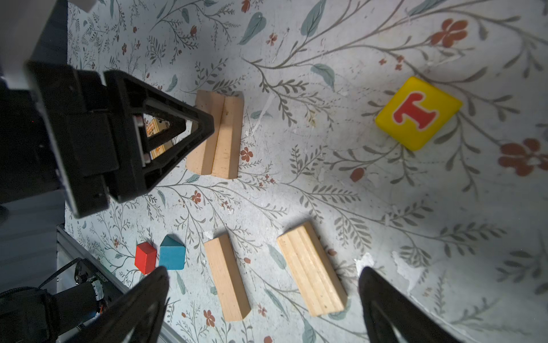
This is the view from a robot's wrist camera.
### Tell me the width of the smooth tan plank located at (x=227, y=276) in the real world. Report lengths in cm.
In reality, the smooth tan plank located at (x=227, y=276) is 2.9 cm wide.

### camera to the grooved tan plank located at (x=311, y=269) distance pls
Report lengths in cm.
The grooved tan plank located at (x=311, y=269) sits 14.7 cm from the camera.

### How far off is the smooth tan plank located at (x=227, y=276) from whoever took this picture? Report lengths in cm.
The z-distance from the camera to the smooth tan plank located at (x=227, y=276) is 19.1 cm.

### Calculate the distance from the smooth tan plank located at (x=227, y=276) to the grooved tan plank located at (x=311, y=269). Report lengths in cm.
The estimated distance from the grooved tan plank located at (x=311, y=269) to the smooth tan plank located at (x=227, y=276) is 9.0 cm.

